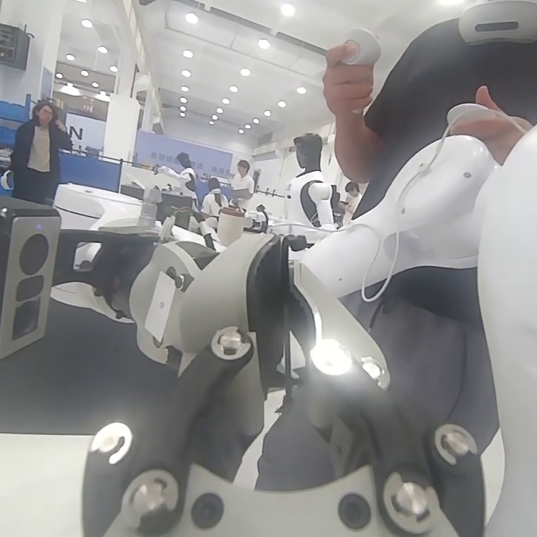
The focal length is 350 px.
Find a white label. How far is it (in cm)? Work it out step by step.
Position in the image: (159, 311)
Endpoints: (152, 336), (168, 276)
Apparent size = sqrt((168 - 152)^2 + (336 - 276)^2) = 62 px
Real size ≈ 3.9 cm
Distance = focal length * real size / apparent size = 350 * 3.9 / 62 = 22.0 cm
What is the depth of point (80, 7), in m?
6.047
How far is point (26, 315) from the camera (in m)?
0.147
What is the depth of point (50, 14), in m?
4.984
